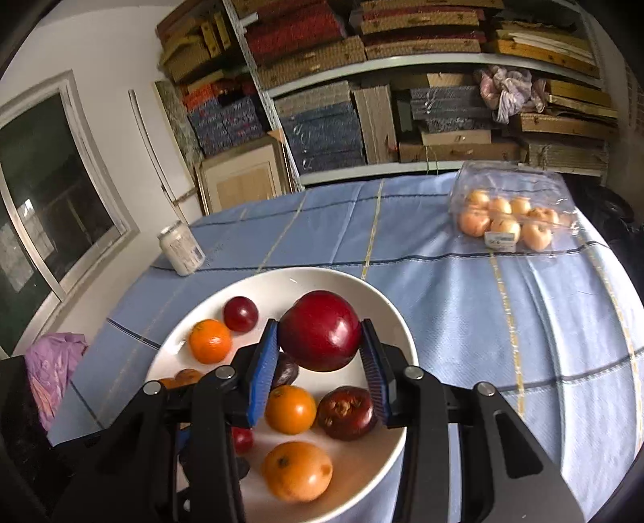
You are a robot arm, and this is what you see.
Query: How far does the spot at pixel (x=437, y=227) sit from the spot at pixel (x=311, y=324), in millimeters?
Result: 271 millimeters
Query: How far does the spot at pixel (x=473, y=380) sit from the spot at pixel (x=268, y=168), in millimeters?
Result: 1277 millimeters
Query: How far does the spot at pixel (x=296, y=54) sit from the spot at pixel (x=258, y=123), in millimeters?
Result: 482 millimeters
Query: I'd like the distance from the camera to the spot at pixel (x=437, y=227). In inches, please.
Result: 12.1 inches
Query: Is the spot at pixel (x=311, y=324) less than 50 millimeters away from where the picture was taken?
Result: nope
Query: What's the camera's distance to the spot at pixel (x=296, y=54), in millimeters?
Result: 833 millimeters
